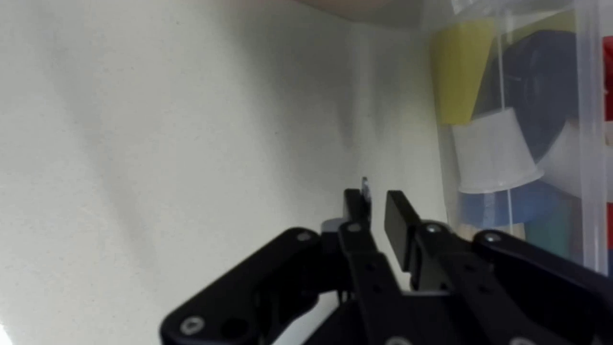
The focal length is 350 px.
The white cup at (x=495, y=153) appears at a camera distance of 20.8 cm.
Point (x=461, y=210) appears at a camera distance of 23.8 cm.
Point (x=308, y=144) appears at a camera distance of 21.5 cm.
Point (x=350, y=143) appears at a camera distance of 22.4 cm.
Point (x=155, y=127) appears at a camera distance of 18.5 cm.
